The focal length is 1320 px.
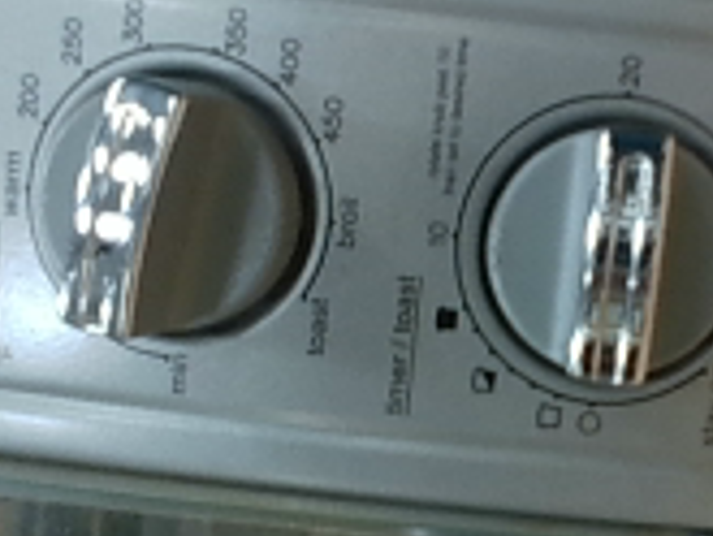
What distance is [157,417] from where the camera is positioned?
195 mm

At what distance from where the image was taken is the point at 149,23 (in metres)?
0.190

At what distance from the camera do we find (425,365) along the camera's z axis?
0.615 ft

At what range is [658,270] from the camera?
17.2 centimetres

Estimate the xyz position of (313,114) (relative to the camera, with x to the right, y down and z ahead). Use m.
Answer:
(-0.006, -0.021, 0.187)

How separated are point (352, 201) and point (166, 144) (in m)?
0.028

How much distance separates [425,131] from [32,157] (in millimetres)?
56

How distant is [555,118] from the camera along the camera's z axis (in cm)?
18.3

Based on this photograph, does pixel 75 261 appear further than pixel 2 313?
No

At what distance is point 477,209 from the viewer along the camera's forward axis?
185mm

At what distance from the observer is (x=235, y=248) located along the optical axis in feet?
0.600

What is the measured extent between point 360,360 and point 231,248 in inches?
0.95

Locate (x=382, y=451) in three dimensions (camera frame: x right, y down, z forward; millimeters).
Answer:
(4, 26, 189)

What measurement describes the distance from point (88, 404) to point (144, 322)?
0.027 m

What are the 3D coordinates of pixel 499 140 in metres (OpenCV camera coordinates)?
(0.020, -0.018, 0.184)

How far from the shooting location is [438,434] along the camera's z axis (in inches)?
7.40

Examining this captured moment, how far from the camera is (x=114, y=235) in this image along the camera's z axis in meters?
0.172

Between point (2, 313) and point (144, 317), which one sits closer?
point (144, 317)
